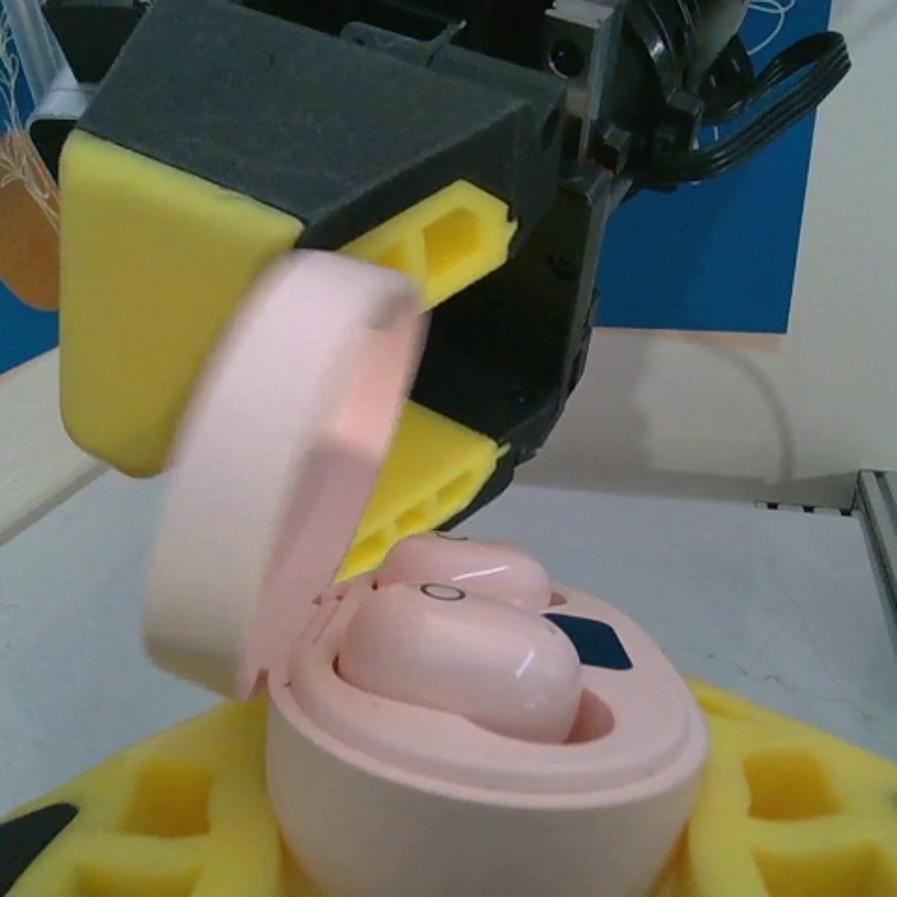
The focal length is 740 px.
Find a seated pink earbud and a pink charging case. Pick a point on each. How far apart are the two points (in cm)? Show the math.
Seated pink earbud: at (434, 645), depth ≈ 6.0 cm
Pink charging case: at (397, 798), depth ≈ 5.2 cm
Gap in the image plane ≈ 0.9 cm
Depth gap = 6.0 − 5.2 = 0.8 cm
Straight-line distance = √(gap in the image plane² + depth gap²) = √(0.9² + 0.8²) = 1.2 cm
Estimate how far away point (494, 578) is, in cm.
8.3
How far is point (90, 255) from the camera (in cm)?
8.4
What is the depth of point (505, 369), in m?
0.161
